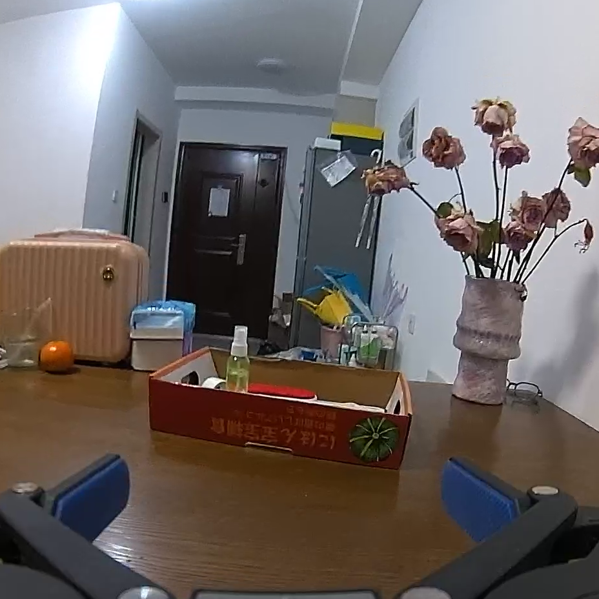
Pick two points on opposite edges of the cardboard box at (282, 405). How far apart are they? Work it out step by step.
Actual size ≈ 32.0 cm
Endpoints: (149, 389), (410, 422)
Size in the image = √((410 − 149)² + (422 − 389)²) = 263 px
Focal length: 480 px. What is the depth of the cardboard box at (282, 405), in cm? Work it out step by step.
Distance = focal length × actual size / size in the image = 480 × 32.0 / 263 = 58.4 cm
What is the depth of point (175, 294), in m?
5.172
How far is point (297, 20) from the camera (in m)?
2.889
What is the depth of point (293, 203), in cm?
500.7
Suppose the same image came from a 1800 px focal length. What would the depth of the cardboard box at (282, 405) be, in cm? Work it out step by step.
Distance = focal length × actual size / size in the image = 1800 × 32.0 / 263 = 219.0 cm
